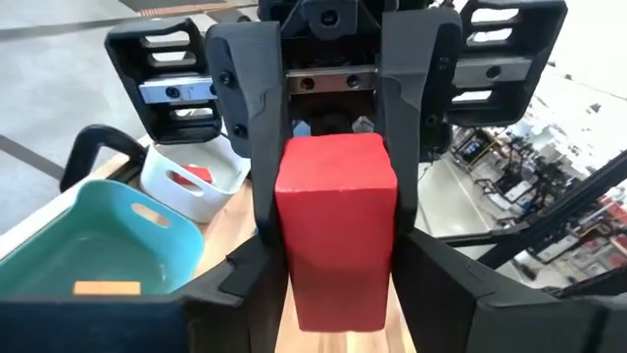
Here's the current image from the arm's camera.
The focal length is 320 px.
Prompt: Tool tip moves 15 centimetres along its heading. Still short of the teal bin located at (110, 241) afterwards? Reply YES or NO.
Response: YES.

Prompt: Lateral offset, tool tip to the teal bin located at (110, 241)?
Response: Should be 259 millimetres to the left.

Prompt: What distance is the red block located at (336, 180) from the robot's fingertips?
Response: 30 millimetres from the fingertips.

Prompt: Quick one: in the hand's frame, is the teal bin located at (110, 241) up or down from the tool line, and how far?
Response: Go 145 millimetres down.

